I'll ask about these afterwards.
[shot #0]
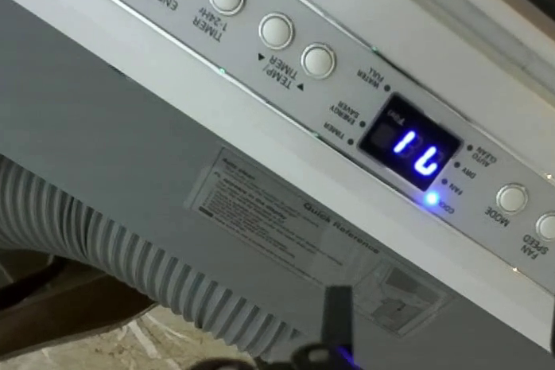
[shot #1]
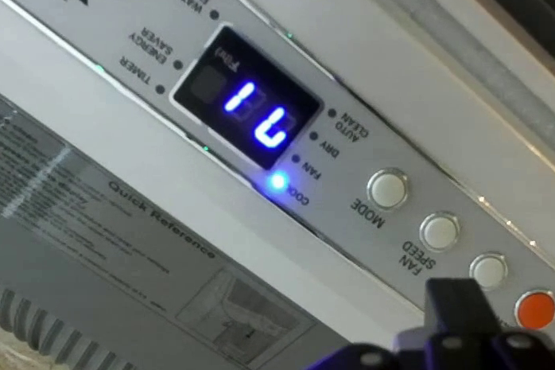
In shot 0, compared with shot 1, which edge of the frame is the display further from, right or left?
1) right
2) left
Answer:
2
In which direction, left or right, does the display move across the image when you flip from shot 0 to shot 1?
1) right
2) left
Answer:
2
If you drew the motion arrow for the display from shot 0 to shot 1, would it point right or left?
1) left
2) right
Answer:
1
